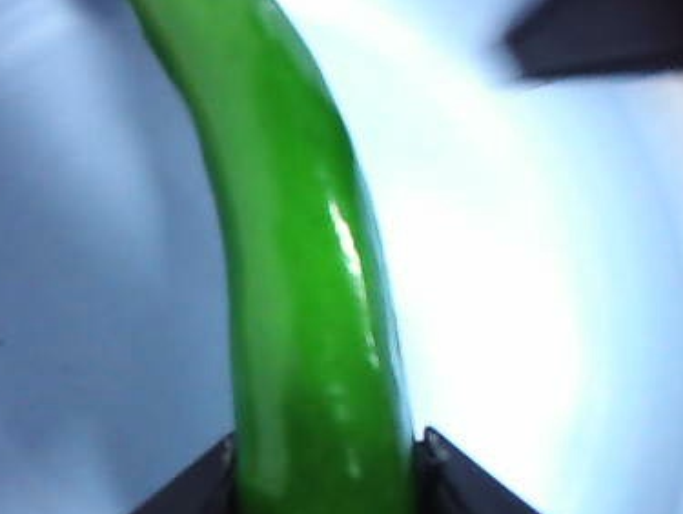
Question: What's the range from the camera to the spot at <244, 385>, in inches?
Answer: about 4.4 inches

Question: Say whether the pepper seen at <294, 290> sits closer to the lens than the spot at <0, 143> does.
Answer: yes

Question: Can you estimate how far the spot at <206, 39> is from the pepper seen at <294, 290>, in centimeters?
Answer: about 4.2 centimeters

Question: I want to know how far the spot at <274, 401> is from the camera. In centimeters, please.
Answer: about 10.7 centimeters

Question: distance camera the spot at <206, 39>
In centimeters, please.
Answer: about 12.4 centimeters

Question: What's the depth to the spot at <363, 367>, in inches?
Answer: about 4.3 inches

